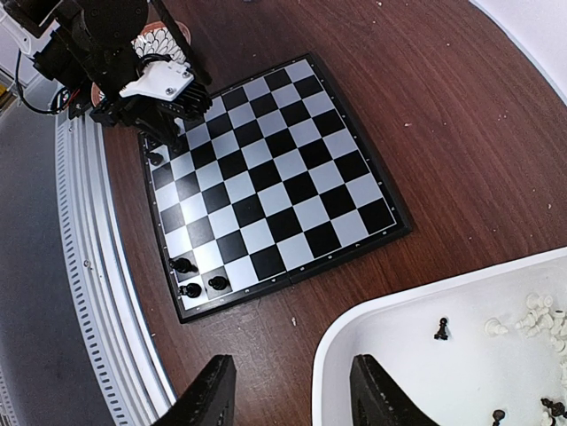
Pixel (145, 311) appears at a camera distance of 34.6 centimeters.
The segment joining pixel (34, 226) and pixel (134, 383) has a length of 34.9 centimeters.
Seen from the camera, pixel (206, 136) lies at a depth of 37.6 centimeters.
Seen from the camera, pixel (34, 226) lies further off than pixel (423, 340) by about 13.9 centimeters.
From the lens, pixel (134, 383) is about 32.1 centimeters away.
The z-distance from the camera to pixel (383, 306) is 23.0 centimeters.
